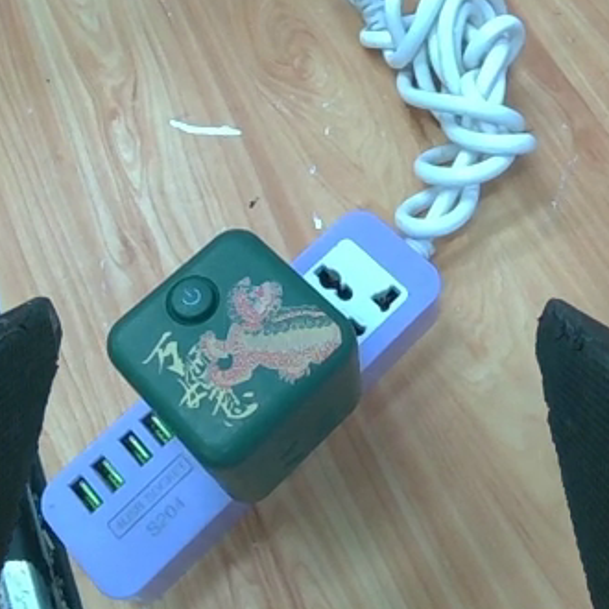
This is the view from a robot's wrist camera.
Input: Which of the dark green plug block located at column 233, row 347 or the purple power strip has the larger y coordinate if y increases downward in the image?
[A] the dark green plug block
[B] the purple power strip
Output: B
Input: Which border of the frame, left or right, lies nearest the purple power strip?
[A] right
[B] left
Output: B
